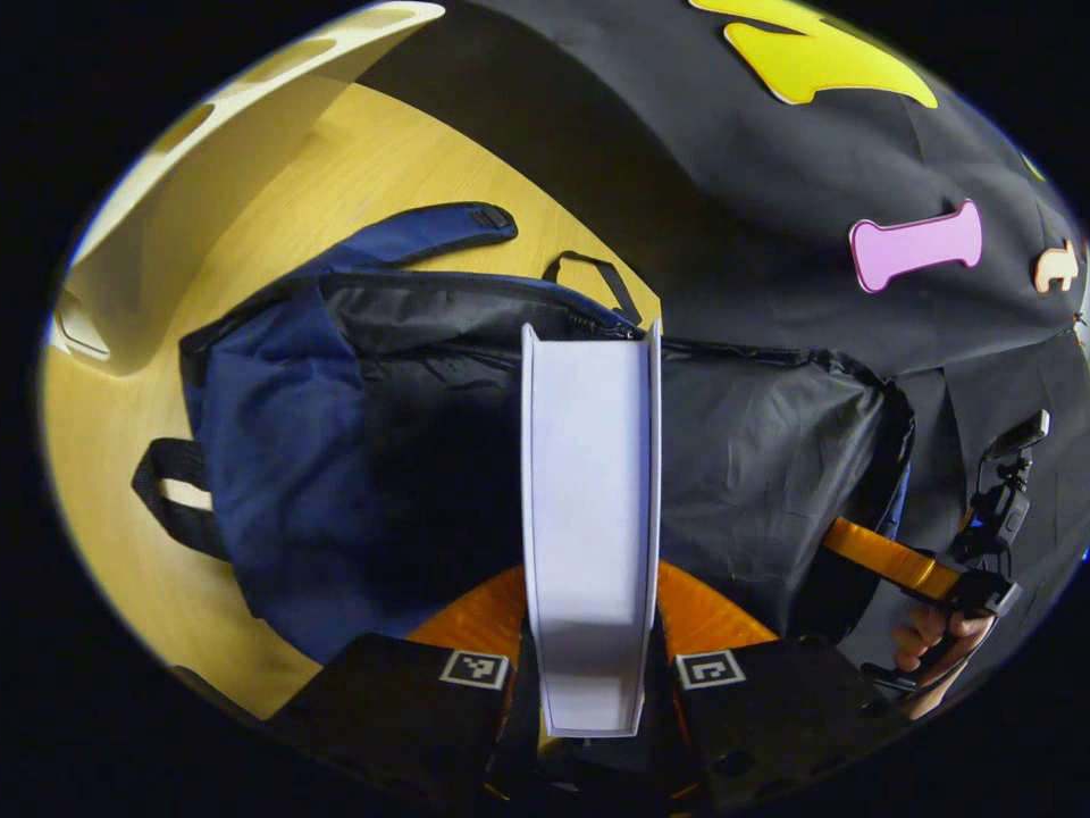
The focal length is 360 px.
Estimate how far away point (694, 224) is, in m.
0.427
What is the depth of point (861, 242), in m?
0.372
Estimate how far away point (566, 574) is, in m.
0.100
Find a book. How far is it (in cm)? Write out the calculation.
Location: (589, 524)
Endpoints: (522, 531), (660, 531)
Span in pixels = 660 − 522 = 138 px
Real span ≈ 4.1 cm
Depth = focal length × real span / span in pixels = 360 × 4.1 / 138 = 10.7 cm
